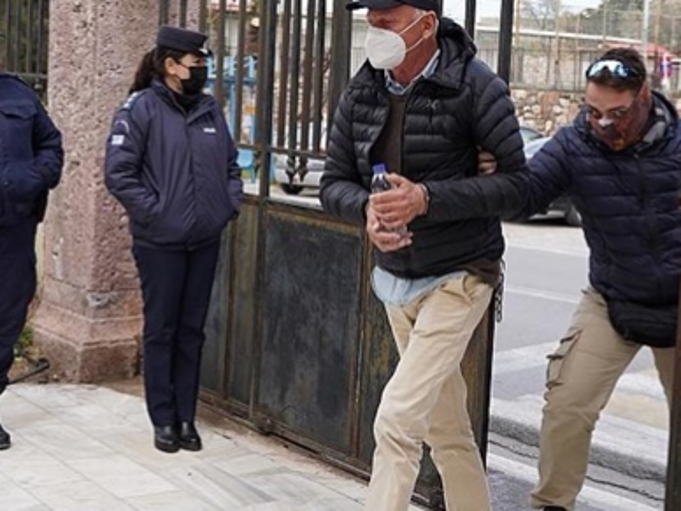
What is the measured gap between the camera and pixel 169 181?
5.88 meters

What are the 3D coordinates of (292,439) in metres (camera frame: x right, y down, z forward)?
(-0.23, 0.88, 6.18)

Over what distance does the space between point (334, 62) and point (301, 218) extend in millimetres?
746

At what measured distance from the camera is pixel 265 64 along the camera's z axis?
6411 millimetres

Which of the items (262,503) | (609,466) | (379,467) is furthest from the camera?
(609,466)

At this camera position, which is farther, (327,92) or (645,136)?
(327,92)

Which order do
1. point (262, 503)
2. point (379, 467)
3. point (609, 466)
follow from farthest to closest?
point (609, 466), point (262, 503), point (379, 467)

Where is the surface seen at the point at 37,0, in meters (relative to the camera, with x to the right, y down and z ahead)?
(-1.91, -1.61, 8.32)

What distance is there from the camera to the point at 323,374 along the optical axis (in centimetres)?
594

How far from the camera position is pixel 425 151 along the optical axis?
170 inches

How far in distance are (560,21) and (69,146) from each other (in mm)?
22124

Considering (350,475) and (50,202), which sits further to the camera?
(50,202)

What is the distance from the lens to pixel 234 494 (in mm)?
5495

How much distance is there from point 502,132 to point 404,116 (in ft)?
1.12

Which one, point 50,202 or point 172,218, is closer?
point 172,218

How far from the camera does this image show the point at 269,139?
21.0 ft

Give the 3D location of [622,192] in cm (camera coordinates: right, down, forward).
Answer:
(100, -23, 455)

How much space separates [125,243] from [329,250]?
196 cm

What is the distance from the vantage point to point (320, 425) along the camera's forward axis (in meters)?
5.98

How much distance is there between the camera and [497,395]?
836 cm

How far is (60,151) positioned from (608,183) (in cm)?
284

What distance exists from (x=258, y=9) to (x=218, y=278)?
139 centimetres

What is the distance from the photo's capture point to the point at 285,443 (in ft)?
20.5
